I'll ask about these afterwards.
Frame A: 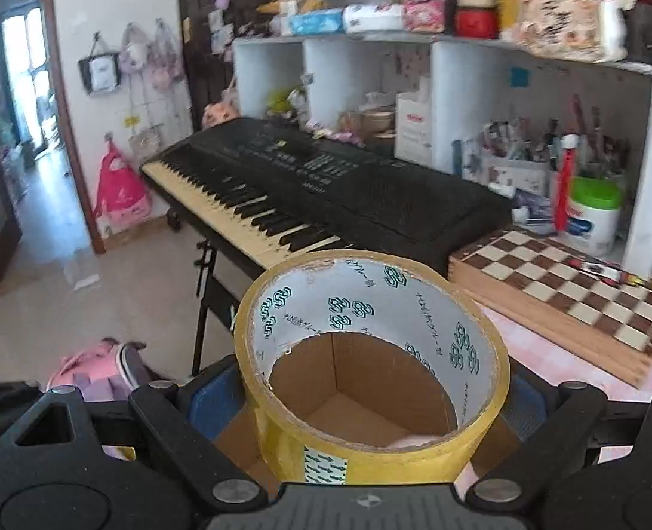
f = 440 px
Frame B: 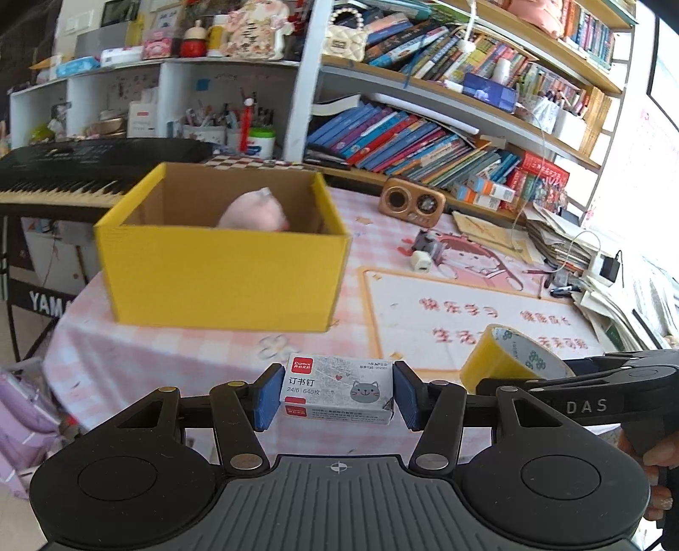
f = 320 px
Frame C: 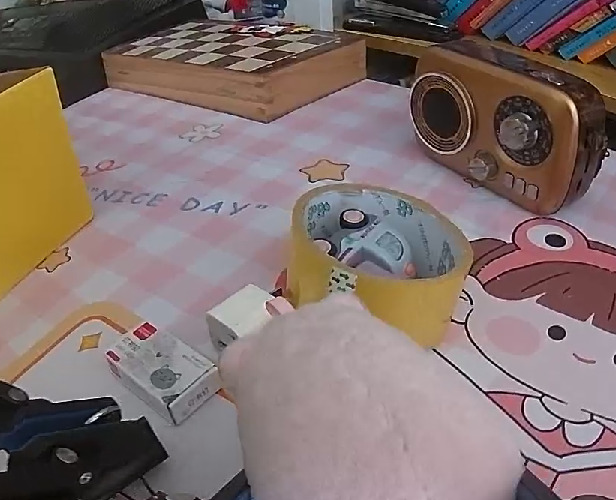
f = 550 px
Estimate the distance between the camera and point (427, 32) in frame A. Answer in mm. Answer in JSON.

{"value_mm": 705}

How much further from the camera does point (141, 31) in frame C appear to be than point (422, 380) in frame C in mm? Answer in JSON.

{"value_mm": 567}

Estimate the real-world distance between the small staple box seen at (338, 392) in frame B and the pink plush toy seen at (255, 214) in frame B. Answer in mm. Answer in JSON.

{"value_mm": 272}

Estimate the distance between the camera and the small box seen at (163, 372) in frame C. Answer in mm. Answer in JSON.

{"value_mm": 247}

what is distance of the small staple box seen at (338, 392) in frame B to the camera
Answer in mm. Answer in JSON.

{"value_mm": 127}

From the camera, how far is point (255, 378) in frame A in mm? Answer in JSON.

{"value_mm": 108}

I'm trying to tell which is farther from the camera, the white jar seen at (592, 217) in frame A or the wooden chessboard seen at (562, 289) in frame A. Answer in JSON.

{"value": "white jar"}

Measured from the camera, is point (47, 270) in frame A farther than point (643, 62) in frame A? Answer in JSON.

{"value": true}

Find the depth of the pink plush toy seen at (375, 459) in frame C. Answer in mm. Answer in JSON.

{"value_mm": 106}

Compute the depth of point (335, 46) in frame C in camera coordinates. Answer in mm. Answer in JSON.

{"value_mm": 533}

